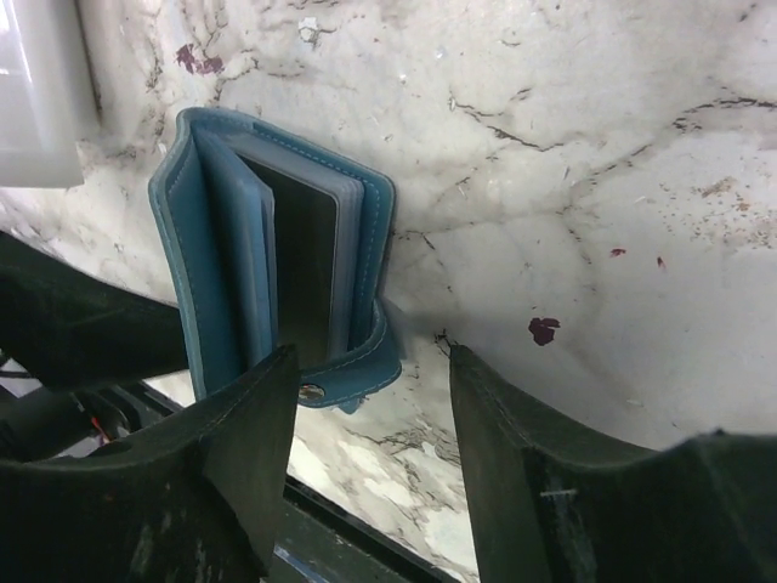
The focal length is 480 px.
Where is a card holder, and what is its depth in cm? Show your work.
Pixel: (209, 197)
Edges: (167, 260), (383, 253)
Size in pixels = sqrt((383 - 167)^2 + (260 - 253)^2) = 216 px
Physical size ≈ 6.1 cm
Distance = focal length * physical size / size in pixels = 480 * 6.1 / 216 = 13.6 cm
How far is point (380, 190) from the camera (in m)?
0.139
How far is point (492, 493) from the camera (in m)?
0.087
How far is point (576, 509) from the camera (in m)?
0.050
